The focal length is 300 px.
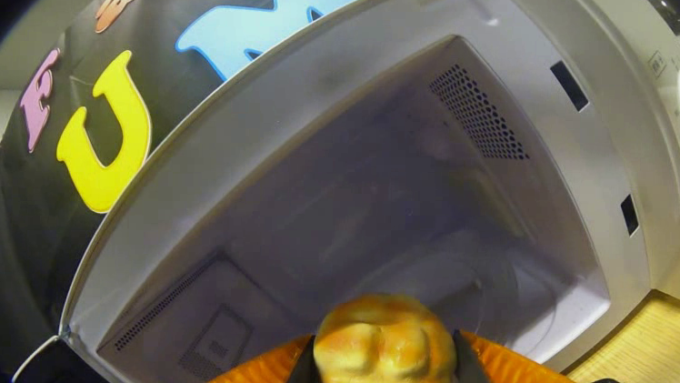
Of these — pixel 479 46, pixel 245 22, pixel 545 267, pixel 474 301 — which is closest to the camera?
pixel 479 46

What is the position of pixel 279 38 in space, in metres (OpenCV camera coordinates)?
(-0.105, -0.280, 0.411)

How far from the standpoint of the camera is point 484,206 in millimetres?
236

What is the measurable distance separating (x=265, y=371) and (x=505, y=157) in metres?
0.17

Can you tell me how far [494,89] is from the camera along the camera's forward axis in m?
0.10

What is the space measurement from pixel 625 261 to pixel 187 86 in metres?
0.59

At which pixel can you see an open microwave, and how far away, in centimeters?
(613, 154), 9.7 centimeters

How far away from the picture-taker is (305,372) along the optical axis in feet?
0.33

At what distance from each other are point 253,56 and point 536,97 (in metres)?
0.44

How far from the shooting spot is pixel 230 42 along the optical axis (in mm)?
418

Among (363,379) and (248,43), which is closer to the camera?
(363,379)

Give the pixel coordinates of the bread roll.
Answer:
(384, 358)

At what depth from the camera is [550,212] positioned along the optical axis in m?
0.13

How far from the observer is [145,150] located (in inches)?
17.47

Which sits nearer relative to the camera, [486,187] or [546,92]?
[546,92]

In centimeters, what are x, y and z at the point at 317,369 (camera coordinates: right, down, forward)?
(-1.3, 8.8, 10.9)

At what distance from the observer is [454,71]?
4.85 inches

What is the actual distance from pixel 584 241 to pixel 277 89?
16.1 centimetres

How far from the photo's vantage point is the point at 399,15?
0.09m
